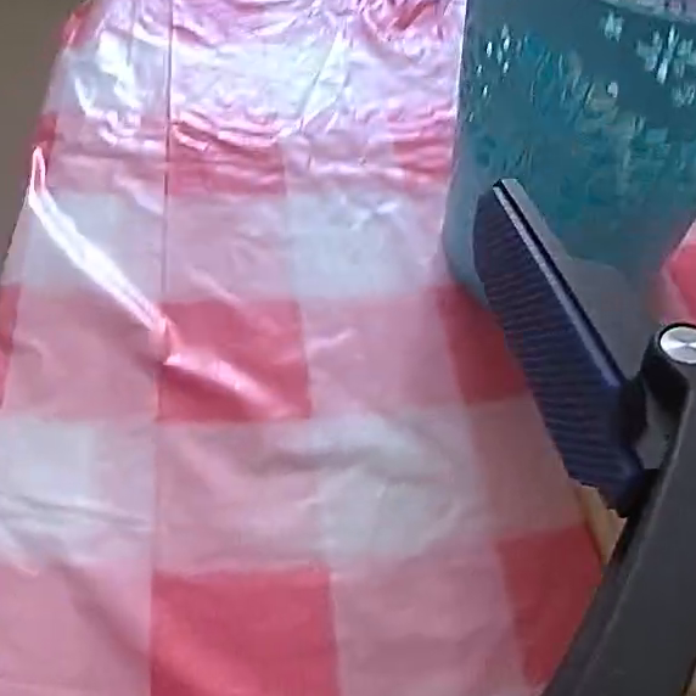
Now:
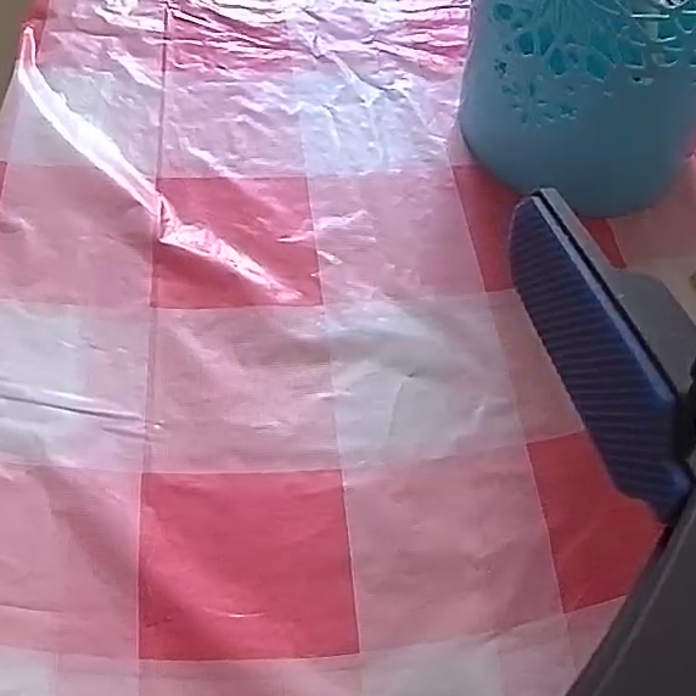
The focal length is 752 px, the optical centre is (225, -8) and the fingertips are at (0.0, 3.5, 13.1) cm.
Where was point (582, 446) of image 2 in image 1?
[546, 538]
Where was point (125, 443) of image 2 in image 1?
[135, 543]
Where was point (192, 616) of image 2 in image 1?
[196, 690]
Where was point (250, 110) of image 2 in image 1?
[246, 233]
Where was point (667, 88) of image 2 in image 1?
[634, 226]
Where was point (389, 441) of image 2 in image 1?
[371, 541]
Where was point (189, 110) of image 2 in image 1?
[189, 233]
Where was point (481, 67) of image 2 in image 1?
[462, 200]
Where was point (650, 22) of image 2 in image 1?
[619, 172]
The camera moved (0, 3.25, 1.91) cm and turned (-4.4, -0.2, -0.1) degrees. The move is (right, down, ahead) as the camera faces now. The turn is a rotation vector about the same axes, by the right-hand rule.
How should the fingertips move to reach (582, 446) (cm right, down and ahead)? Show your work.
Same point in image 1: (546, 538)
Lens distortion: too large to triangulate
Estimated depth: about 17.4 cm
Right of the camera: about 10.6 cm
Down from the camera: about 13.5 cm
From the fingertips = (right, down, depth) - fingertips = (10.6, 13.5, 17.4) - (0.0, 3.5, 13.1) = (10.6, 10.0, 4.3) cm
Between the fingers? no
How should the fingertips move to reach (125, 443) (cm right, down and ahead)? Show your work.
Same point in image 1: (135, 543)
Lens distortion: too large to triangulate
Estimated depth: about 18.4 cm
Right of the camera: about -2.8 cm
Down from the camera: about 12.8 cm
From the fingertips = (right, down, depth) - fingertips = (-2.8, 12.8, 18.4) - (0.0, 3.5, 13.1) = (-2.8, 9.3, 5.3) cm
Between the fingers? no
